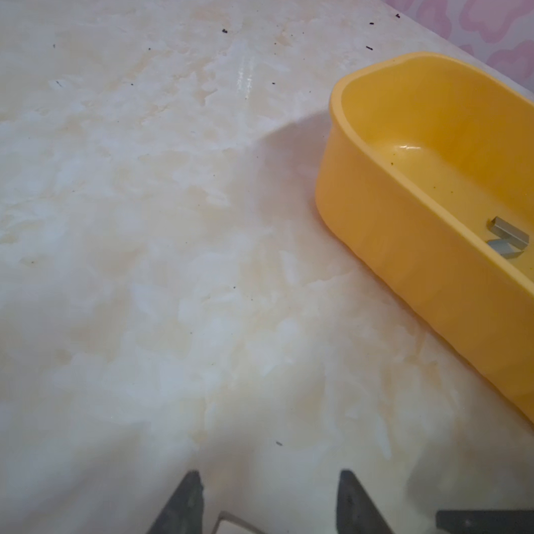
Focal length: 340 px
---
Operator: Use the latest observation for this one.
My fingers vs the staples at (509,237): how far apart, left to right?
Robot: right 7.0 inches
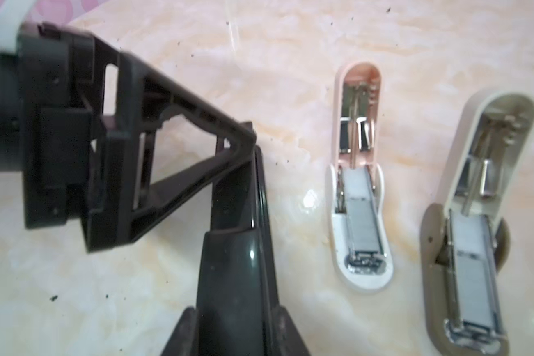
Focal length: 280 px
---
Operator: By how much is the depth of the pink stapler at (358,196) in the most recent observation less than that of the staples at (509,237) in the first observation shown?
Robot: 3.7 inches
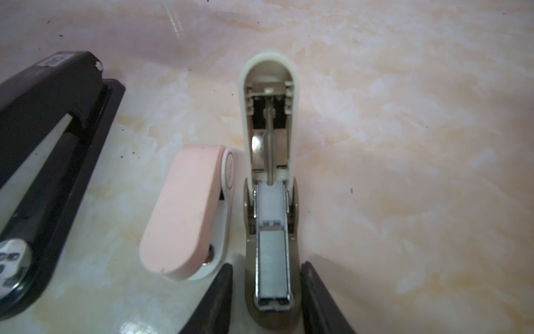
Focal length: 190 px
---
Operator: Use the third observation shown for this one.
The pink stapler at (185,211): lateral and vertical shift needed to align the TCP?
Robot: left 1.3 inches; up 1.5 inches
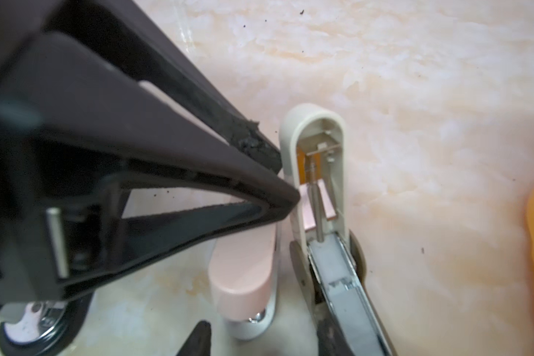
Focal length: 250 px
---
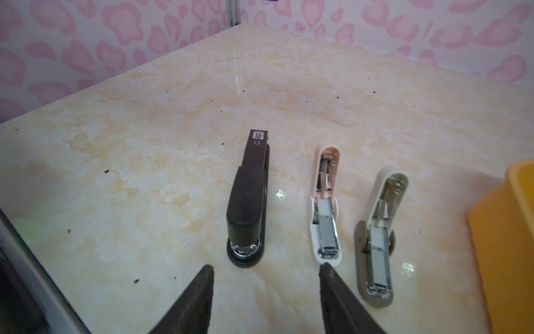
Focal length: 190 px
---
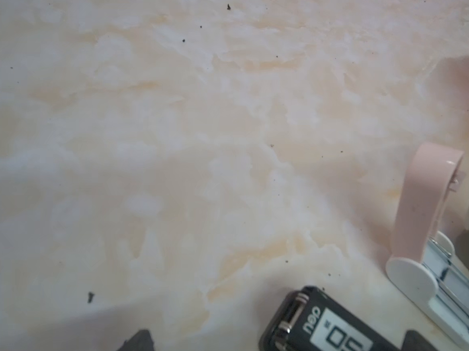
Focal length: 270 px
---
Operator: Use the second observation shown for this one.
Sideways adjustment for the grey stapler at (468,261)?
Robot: right 4.2 inches
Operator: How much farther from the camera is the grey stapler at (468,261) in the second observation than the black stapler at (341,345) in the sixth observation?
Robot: 1.0 inches
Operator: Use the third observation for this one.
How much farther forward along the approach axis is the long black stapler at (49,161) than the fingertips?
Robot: approx. 1.6 inches
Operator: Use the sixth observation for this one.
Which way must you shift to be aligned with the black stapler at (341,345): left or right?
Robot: right
